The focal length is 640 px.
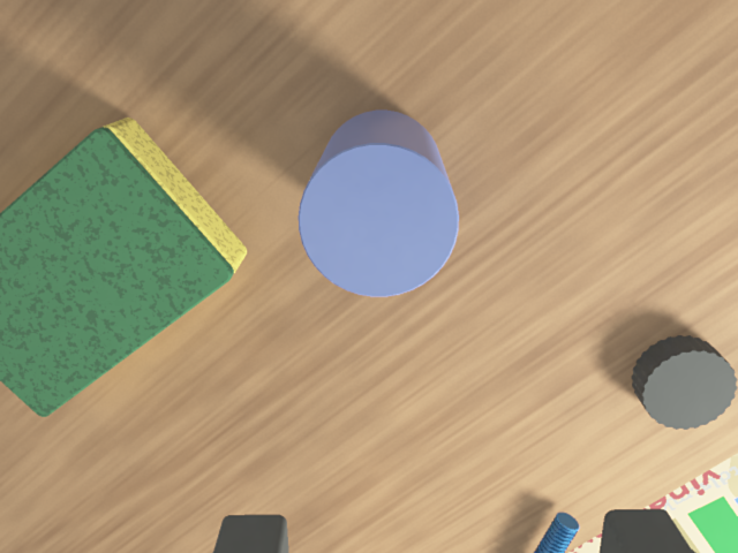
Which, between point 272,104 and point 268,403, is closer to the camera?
point 272,104

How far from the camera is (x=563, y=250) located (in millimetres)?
264

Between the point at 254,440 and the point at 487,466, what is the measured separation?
111 millimetres

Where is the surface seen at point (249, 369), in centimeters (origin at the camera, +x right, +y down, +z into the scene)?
(-5.4, 4.2, 29.0)

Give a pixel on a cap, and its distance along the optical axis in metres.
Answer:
[684,383], 0.269 metres

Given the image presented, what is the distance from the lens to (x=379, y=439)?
0.989 ft

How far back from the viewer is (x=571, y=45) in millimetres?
235

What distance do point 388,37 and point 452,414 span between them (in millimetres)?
165

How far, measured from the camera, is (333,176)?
18.4cm

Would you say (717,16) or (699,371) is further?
(699,371)

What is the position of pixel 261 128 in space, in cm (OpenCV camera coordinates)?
(-4.2, -5.7, 24.9)

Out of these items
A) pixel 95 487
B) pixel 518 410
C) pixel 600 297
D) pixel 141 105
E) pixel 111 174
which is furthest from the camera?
pixel 95 487

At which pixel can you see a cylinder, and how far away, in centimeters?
(379, 206), 18.6 centimeters

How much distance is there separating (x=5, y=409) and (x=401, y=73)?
23.8cm

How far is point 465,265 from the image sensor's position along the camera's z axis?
26.8 cm

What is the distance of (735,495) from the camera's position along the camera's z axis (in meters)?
0.307

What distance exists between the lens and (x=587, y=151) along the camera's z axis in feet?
0.815

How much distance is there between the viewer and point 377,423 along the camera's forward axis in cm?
29.8

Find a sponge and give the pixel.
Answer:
(102,263)

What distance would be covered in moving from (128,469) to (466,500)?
0.542 ft
